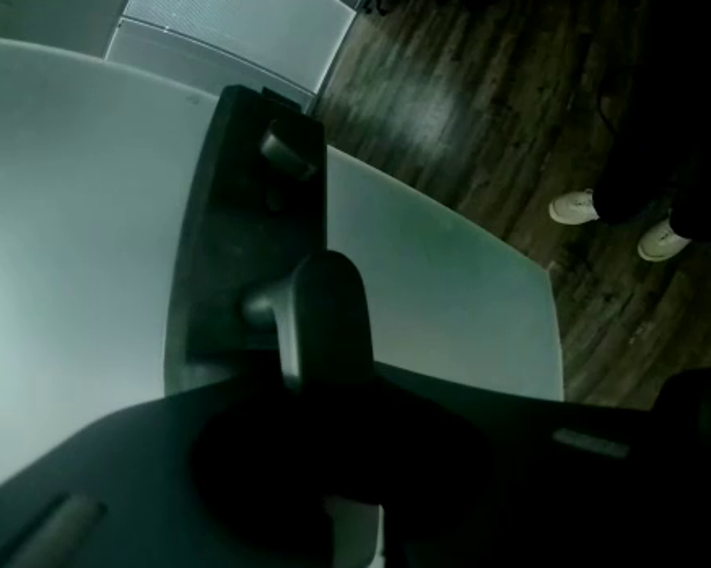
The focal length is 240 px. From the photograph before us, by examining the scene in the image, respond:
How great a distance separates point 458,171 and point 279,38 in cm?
239.5

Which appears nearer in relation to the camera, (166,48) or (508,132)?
(508,132)

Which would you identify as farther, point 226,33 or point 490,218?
point 226,33

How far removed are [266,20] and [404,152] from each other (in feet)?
7.02

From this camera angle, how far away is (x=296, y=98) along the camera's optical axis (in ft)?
7.22

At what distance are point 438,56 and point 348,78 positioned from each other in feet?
3.57

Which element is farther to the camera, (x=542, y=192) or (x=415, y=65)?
(x=415, y=65)

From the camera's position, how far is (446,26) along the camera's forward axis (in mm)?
1049

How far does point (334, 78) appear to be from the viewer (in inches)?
81.24

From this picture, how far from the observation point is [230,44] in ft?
4.91

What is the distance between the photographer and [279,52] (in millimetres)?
1777

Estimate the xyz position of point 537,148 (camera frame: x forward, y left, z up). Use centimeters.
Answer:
(80.1, -77.4, 52.5)

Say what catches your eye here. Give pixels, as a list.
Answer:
- dark lock plate (243, 220)
- grey lever handle (322, 318)

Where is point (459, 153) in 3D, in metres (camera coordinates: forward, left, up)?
(1.083, -0.539, 0.637)

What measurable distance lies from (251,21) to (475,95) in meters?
2.31

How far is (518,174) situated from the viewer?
0.88 m

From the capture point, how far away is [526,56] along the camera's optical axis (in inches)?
29.45

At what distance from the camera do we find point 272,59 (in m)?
1.79
